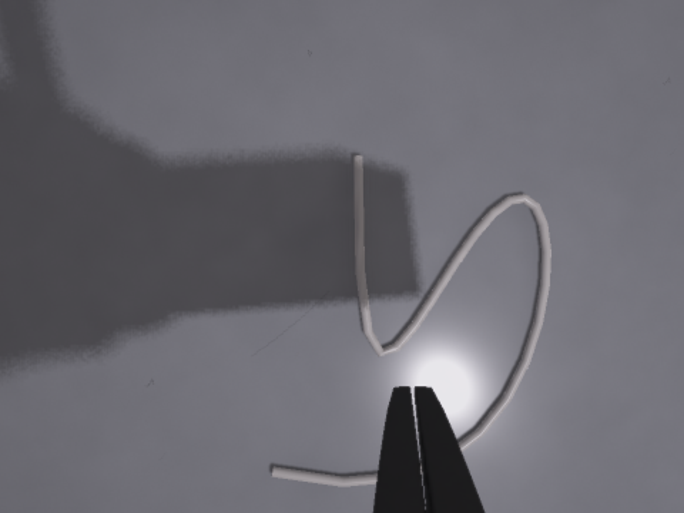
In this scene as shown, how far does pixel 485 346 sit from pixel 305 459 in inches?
3.97

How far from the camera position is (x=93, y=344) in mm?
212

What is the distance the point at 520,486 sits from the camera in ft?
0.744

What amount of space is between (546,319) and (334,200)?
11.9 cm

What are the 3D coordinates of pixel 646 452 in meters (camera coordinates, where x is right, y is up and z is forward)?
(0.155, -0.100, 0.230)

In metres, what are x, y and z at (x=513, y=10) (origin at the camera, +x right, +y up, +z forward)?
(0.081, 0.116, 0.215)

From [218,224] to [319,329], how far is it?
66 mm

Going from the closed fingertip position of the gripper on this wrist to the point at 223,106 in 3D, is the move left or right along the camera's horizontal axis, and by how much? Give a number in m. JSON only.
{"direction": "left", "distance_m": 0.074}

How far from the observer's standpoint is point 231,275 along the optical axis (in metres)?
0.214

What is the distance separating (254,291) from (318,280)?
30 millimetres

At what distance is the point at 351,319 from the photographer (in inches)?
8.59

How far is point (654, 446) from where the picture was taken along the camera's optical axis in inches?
9.05

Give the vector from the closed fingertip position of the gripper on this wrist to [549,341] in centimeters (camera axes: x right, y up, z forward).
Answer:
(8.1, -0.2, 8.6)

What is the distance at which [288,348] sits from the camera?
0.713 feet

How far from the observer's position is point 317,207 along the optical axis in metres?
0.215

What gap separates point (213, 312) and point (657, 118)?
0.233m

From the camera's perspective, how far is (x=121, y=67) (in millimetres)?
207

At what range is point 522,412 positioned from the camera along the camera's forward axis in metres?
0.225

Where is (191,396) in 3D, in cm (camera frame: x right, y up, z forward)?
(-6.8, -6.4, 21.6)

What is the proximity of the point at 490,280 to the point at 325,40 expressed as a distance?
135 millimetres
